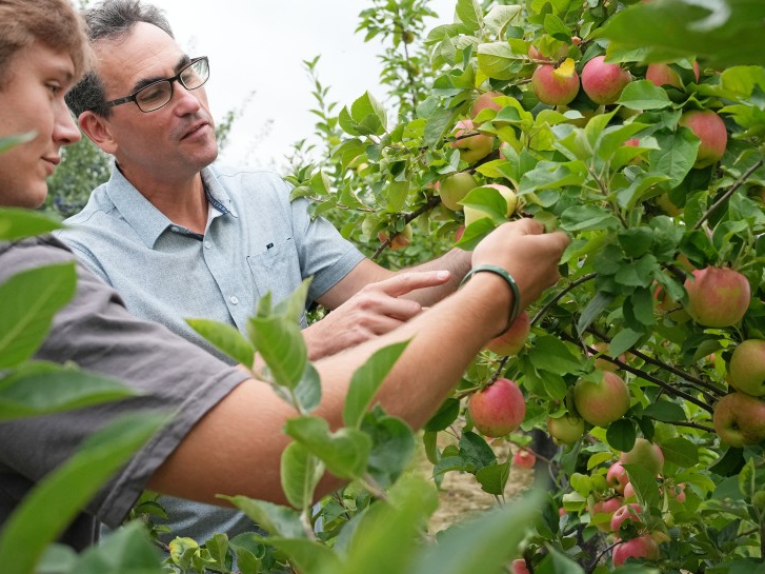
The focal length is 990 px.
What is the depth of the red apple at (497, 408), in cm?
168.6
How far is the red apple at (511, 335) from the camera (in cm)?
153.2
